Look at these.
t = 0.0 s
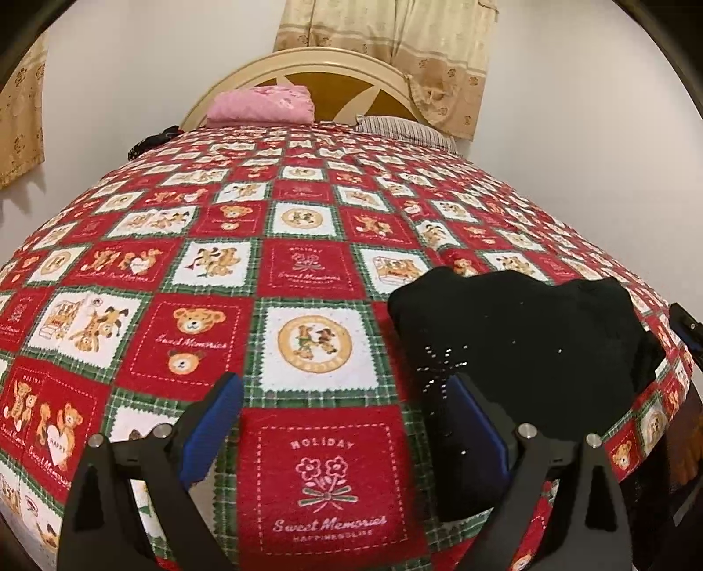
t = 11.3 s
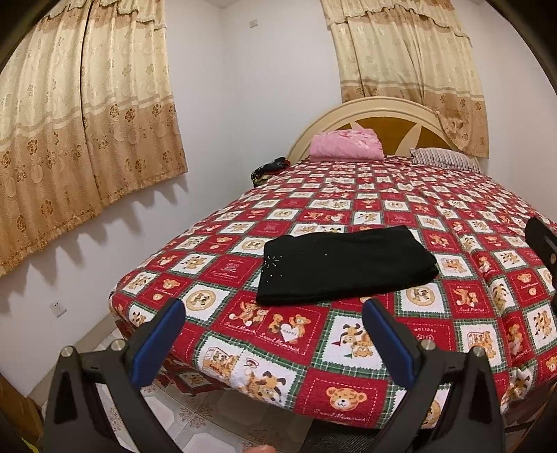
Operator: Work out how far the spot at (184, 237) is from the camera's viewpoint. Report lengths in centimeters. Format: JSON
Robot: {"value_cm": 58.7}
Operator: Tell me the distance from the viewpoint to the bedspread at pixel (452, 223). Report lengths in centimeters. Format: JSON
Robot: {"value_cm": 41.4}
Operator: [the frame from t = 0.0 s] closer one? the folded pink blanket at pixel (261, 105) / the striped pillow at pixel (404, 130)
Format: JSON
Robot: {"value": "folded pink blanket"}
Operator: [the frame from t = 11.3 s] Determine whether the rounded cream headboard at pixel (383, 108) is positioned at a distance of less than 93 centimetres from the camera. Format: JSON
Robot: {"value": false}
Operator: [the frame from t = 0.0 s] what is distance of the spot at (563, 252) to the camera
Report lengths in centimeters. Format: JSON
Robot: {"value_cm": 38.2}
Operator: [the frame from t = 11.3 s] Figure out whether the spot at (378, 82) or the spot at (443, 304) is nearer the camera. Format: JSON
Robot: {"value": "spot at (443, 304)"}
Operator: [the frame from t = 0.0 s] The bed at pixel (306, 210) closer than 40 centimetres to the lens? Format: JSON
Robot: {"value": true}
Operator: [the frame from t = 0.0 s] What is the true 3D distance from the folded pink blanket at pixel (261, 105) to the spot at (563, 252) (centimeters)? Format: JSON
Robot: {"value_cm": 137.3}
